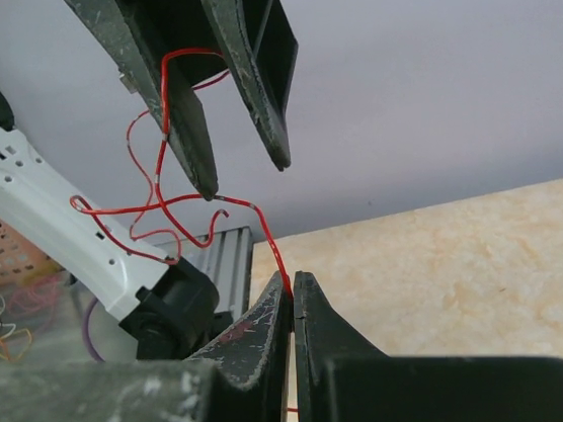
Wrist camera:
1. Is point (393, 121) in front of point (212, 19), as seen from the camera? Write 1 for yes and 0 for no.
0
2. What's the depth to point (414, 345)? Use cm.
~47.1 centimetres
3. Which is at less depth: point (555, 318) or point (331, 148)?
point (555, 318)
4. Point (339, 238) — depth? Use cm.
~67.5 centimetres
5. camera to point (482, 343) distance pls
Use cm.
~44.9 centimetres
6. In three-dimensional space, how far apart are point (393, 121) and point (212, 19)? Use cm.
~57.3 centimetres
